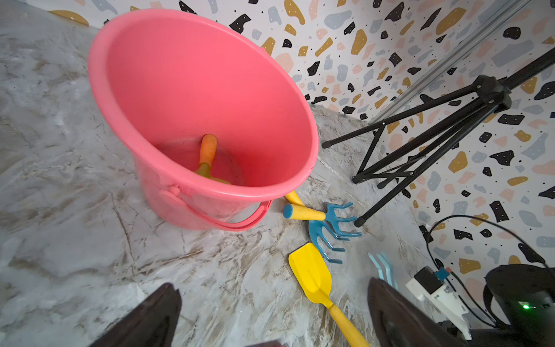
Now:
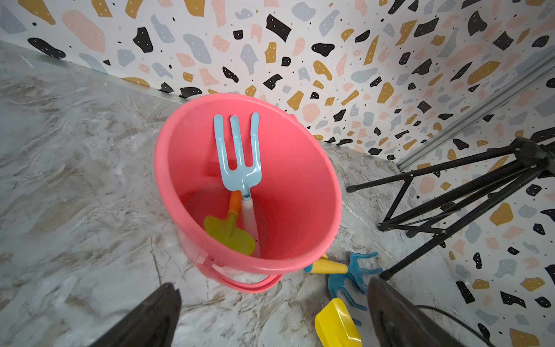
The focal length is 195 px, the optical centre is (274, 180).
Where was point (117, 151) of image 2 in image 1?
[54, 98]
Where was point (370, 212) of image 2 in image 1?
[344, 166]
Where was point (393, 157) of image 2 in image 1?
[365, 116]
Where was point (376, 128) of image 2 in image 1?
[350, 84]
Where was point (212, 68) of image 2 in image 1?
[166, 2]
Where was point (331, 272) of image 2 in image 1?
[309, 218]
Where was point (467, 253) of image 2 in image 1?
[428, 200]
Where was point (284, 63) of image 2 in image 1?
[251, 0]
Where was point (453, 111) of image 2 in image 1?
[421, 65]
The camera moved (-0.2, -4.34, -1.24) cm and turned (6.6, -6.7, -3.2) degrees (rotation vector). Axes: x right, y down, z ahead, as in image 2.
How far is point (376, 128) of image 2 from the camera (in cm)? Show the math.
In image 1: (350, 84)
Lens distortion: small, but non-square pixels can throw off triangulation
Estimated depth ≈ 62.4 cm
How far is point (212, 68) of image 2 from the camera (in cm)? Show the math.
In image 1: (166, 2)
Lens distortion: small, but non-square pixels can throw off triangulation
Estimated depth ≈ 42.3 cm
